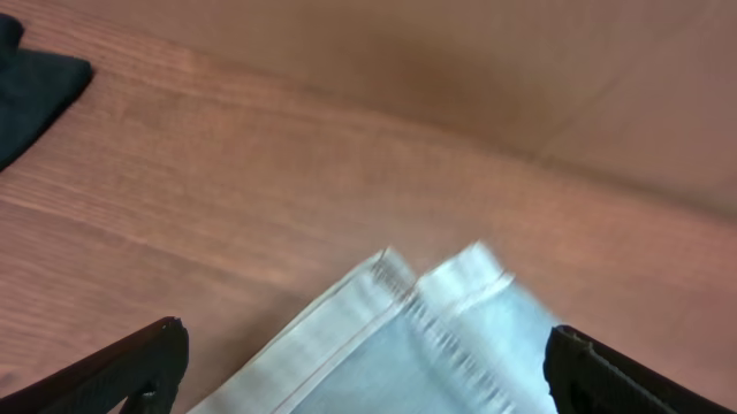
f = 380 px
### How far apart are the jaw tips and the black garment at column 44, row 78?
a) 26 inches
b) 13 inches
b) 13 inches

